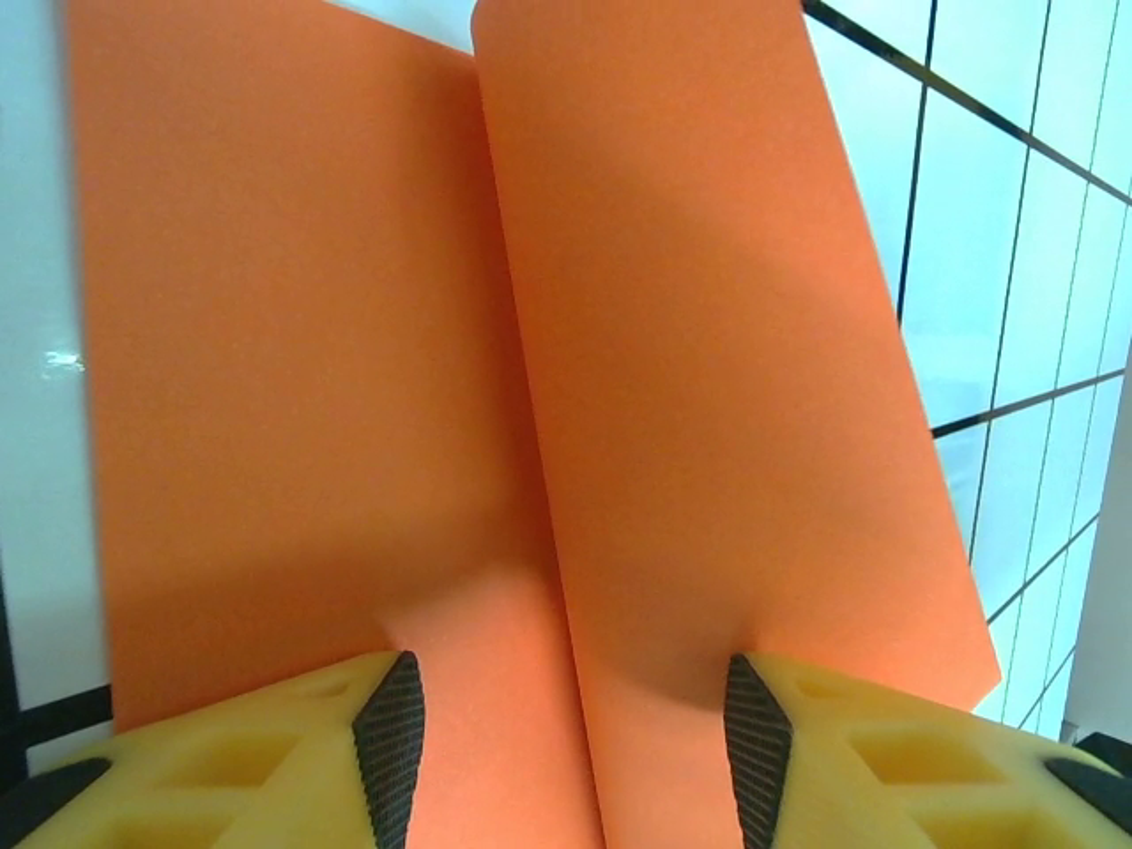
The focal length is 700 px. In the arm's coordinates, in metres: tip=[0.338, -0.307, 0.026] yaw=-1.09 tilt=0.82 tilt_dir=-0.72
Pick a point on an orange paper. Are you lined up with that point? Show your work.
Orange paper: at (745, 485)
Spot straight below the gripper: (491, 639)
Offset right in the picture ≈ 0.017 m
Offset up in the picture ≈ 0.027 m
Picture right, in the arm's axes = (cos(yaw), sin(yaw)) = (cos(-1.09), sin(-1.09)) = (0.462, -0.887)
Picture up, in the arm's axes = (-sin(yaw), cos(yaw)) = (0.887, 0.462)
Move = offset right × picture right + offset up × picture up = 0.017 × (0.462, -0.887) + 0.027 × (0.887, 0.462) = (0.032, -0.003) m
Target = tip + move = (0.338, -0.307) + (0.032, -0.003) = (0.370, -0.310) m
Length of the move = √(0.032² + (-0.003)²) = 0.032 m
Lined up (within 0.02 m)? 0.032 ≥ 0.02, so no
